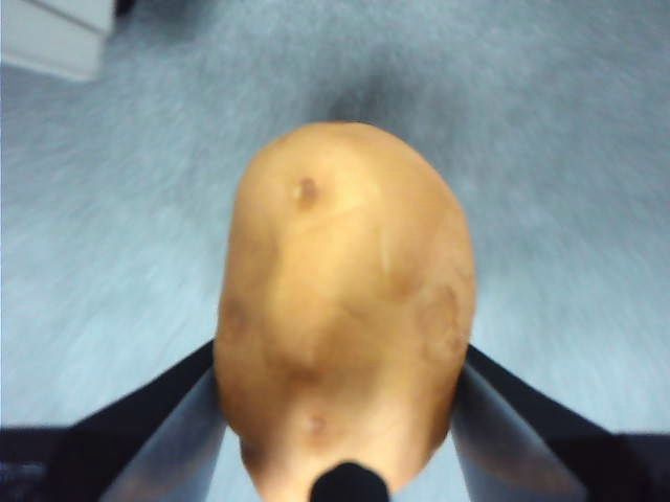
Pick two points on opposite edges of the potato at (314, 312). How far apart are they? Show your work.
Real size ~ 5.0 cm
Endpoints: (221, 300), (469, 332)
Size in pixels = sqrt((469 - 221)**2 + (332 - 300)**2) = 250 px
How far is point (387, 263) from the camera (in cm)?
8.1
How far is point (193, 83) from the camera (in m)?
0.15
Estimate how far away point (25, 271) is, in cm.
16.8
